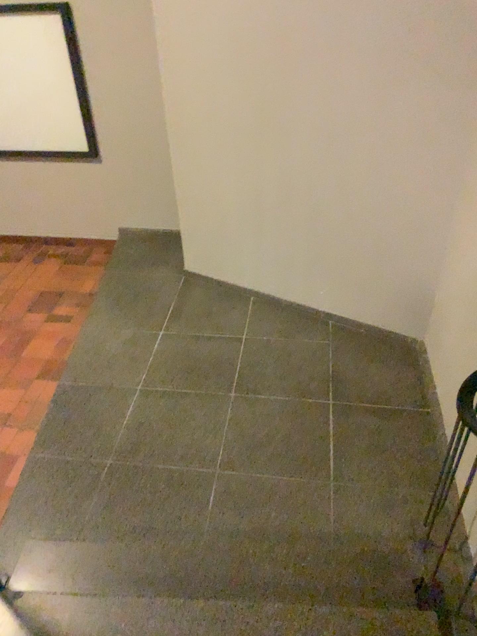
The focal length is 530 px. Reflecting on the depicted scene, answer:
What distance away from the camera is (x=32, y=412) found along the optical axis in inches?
129

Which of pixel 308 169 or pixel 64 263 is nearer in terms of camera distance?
pixel 308 169

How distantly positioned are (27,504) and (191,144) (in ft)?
7.75

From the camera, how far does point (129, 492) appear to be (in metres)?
2.64

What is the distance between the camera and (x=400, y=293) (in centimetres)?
330

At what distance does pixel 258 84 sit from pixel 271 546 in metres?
2.44

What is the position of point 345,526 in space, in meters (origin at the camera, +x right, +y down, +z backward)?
(0.49, 0.98, -2.40)

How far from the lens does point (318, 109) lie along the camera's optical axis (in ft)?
9.64

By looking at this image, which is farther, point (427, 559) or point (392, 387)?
point (392, 387)

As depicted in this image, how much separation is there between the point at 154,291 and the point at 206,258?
47 cm

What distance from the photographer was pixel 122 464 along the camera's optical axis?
2.77m

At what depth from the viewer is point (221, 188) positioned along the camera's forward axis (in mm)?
3586

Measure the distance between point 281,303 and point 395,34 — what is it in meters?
1.86

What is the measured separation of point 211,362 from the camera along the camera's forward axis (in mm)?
3381

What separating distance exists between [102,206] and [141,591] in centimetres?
347

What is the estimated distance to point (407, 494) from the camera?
2572 millimetres

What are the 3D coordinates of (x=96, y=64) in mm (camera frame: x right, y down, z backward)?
(-1056, -1852, -3979)

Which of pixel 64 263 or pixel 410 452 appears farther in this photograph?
pixel 64 263

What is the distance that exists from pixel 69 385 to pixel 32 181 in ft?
7.45

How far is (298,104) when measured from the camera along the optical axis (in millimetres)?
2984

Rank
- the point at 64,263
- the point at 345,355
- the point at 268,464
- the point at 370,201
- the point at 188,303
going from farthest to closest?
the point at 64,263 → the point at 188,303 → the point at 345,355 → the point at 370,201 → the point at 268,464

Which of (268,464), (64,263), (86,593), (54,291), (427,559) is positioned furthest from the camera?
(64,263)

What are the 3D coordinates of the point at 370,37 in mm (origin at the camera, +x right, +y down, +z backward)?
(654, -1349, -2609)
